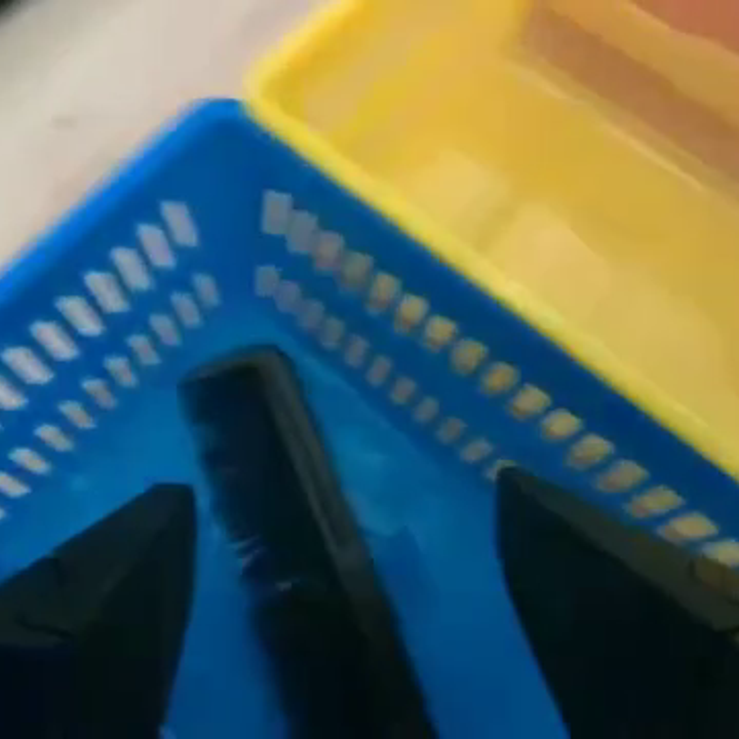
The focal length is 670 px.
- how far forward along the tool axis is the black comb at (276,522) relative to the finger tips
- 3.2 centimetres
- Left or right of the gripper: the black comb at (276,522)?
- left
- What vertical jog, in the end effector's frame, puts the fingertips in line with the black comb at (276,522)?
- 2.6 centimetres down
